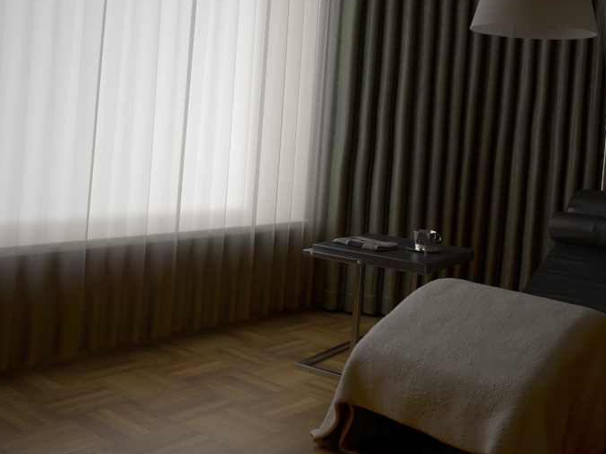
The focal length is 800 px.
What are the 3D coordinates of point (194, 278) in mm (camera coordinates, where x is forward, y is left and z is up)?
(3686, 487, -227)

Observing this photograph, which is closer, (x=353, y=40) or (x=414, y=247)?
(x=414, y=247)

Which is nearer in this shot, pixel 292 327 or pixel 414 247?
pixel 414 247

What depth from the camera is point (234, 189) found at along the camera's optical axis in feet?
12.4

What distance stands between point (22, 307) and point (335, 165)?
176 cm

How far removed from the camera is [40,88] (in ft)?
9.79

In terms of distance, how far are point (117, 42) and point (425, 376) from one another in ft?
5.89

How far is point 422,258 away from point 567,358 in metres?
0.93

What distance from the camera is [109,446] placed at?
2558 mm

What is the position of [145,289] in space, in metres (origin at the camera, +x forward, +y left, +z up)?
(3.51, 0.67, -0.26)

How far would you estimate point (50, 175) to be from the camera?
3.05 meters

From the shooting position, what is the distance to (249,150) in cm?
380

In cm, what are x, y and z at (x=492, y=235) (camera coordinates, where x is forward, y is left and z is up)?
(433, -104, -5)

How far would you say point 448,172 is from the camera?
4.21m

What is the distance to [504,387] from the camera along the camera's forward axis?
2.20 meters

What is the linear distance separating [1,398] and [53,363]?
1.28 feet

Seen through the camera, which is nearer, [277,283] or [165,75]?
[165,75]

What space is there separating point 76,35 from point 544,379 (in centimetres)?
210

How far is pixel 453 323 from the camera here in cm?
251

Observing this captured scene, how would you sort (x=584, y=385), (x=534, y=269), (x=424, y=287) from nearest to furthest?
(x=584, y=385) → (x=424, y=287) → (x=534, y=269)

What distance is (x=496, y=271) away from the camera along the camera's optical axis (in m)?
4.44

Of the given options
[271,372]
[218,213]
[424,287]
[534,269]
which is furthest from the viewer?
[534,269]

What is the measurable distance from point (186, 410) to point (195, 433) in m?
0.20
